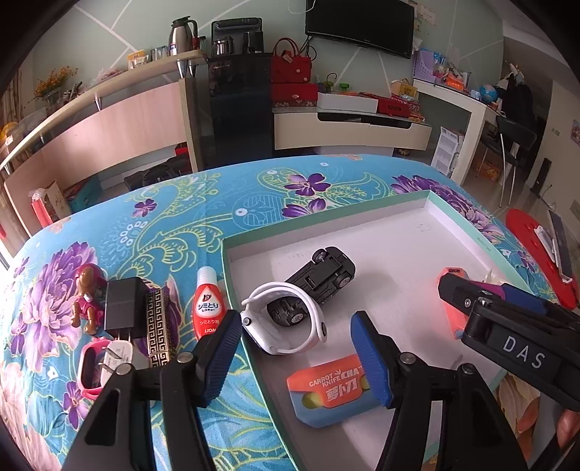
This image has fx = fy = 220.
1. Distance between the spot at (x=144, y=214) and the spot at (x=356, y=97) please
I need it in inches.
56 inches
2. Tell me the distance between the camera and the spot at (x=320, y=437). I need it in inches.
4 inches
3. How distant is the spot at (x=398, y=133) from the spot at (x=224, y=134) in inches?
48 inches
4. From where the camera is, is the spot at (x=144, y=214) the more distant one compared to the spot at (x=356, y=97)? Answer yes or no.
no
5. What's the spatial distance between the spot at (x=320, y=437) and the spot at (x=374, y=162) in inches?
16 inches
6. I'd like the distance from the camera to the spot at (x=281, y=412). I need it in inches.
5 inches
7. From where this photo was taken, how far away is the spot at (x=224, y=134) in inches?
40 inches
